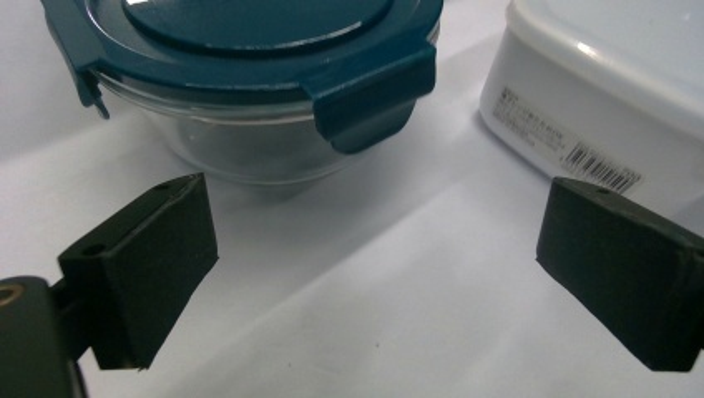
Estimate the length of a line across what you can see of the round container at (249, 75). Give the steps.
Actual span ≈ 11.4 cm
Edge pixels: (78, 92), (430, 92)
Span in pixels = 430 − 78 = 352 px
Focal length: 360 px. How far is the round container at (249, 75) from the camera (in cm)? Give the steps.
Depth = focal length × actual span ÷ span in pixels = 360 × 11.4 ÷ 352 = 11.7 cm
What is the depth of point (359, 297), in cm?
14.0
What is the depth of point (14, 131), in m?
0.181
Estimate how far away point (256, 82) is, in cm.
10.7
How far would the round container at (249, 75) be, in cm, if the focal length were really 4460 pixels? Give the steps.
Depth = focal length × actual span ÷ span in pixels = 4460 × 11.4 ÷ 352 = 144.4 cm
